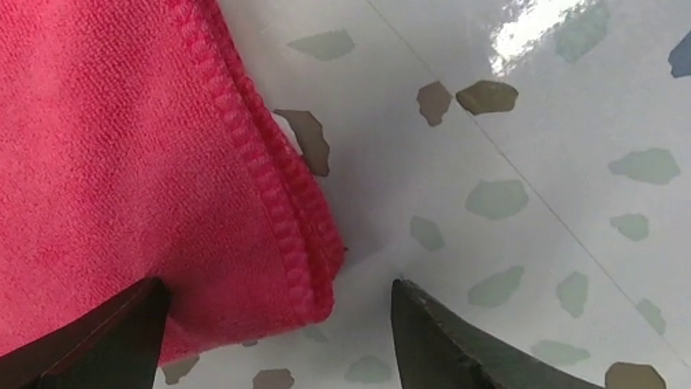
Q: does the pink towel at (70, 139) fall within 2 inches of gripper tips
[A] Yes
[B] No
A: [B] No
